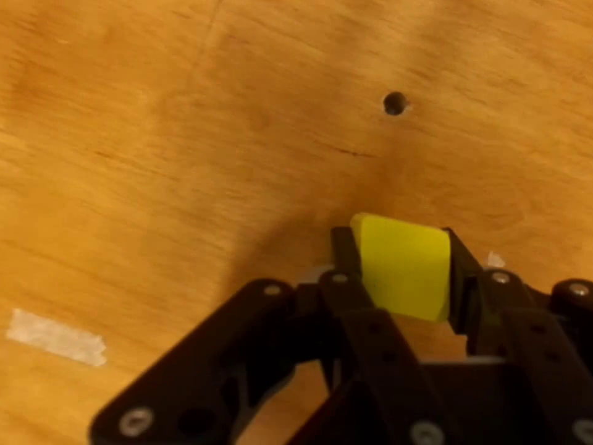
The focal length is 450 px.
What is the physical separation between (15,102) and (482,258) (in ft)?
0.66

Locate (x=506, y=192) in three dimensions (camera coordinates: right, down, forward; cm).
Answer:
(8.6, -1.2, 18.2)

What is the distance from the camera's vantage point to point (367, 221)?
0.15m

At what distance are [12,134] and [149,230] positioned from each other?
67 mm

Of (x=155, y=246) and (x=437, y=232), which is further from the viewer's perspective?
(x=155, y=246)

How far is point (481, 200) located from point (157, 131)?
135 mm

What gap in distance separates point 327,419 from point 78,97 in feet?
0.55

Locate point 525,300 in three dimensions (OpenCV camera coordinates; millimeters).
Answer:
(59, 20, 114)

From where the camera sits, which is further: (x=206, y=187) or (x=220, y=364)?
(x=206, y=187)

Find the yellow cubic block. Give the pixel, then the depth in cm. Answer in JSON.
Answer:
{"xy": [406, 269], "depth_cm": 14.1}

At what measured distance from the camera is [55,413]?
19.3 cm

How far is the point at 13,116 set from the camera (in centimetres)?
19.0

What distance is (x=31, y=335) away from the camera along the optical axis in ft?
0.63

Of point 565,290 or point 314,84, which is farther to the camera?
point 314,84

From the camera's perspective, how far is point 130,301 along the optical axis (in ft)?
0.62

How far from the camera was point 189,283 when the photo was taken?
189 millimetres

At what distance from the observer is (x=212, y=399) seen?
8.5 cm

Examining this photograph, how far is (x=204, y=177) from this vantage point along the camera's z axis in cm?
18.7
